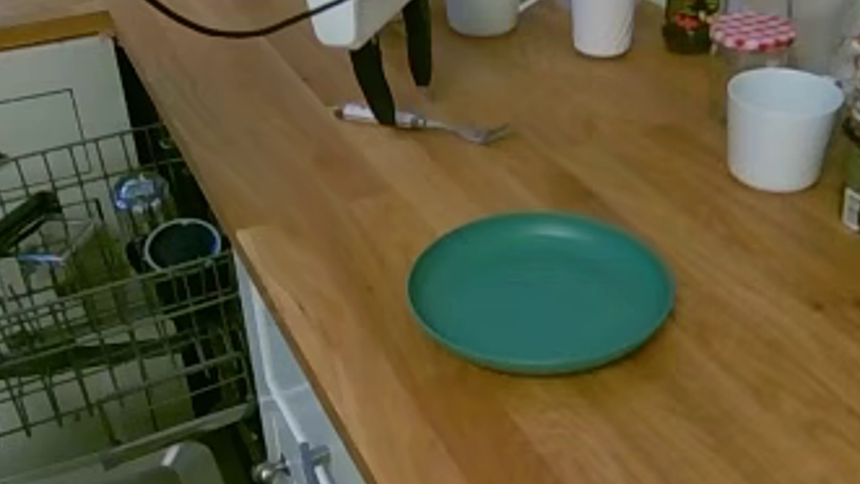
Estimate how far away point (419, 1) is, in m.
0.95
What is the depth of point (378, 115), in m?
0.93
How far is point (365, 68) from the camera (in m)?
0.90
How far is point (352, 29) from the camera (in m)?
0.83
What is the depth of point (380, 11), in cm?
87.1
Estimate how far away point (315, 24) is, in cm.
83.6
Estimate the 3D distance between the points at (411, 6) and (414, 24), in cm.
1.8
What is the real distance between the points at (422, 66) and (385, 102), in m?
0.09
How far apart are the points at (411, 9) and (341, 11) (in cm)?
14.9
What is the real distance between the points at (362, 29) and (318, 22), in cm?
3.7
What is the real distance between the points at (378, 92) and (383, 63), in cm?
2.8
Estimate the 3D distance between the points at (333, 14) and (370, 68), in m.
0.08
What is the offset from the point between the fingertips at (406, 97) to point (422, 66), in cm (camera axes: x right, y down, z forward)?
1.3, -3.4, 2.1
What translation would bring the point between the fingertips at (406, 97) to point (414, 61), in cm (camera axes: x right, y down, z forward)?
0.6, -3.9, 2.1
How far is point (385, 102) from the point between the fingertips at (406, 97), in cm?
5.6
